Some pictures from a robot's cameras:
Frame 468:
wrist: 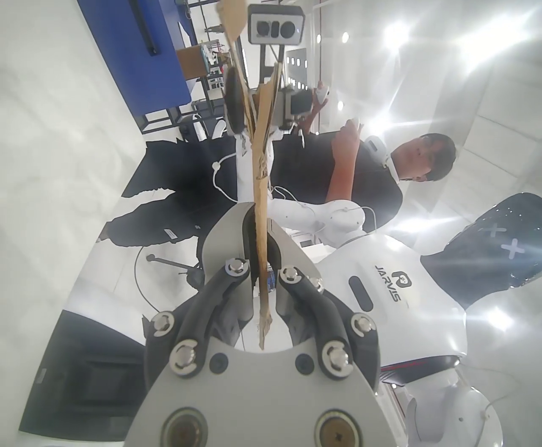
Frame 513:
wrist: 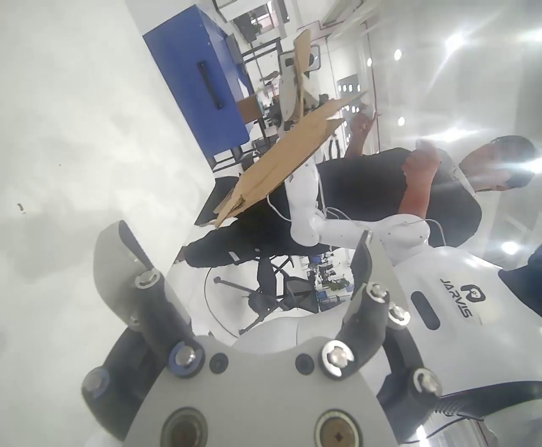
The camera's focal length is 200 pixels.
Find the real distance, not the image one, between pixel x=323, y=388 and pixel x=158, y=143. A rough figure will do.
0.5 meters
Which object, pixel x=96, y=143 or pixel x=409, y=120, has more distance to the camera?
Pixel x=409, y=120
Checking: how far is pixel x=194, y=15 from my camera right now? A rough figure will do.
0.5 meters
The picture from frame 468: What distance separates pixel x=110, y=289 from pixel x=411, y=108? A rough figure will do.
6.4 meters
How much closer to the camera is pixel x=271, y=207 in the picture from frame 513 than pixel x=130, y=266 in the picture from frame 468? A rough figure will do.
0.5 meters
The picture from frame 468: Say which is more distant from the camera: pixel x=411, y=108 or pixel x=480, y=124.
Pixel x=411, y=108
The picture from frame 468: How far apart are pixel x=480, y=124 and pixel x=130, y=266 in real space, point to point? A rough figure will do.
5.8 meters
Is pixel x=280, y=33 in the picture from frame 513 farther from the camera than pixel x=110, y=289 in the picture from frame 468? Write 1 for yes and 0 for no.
1
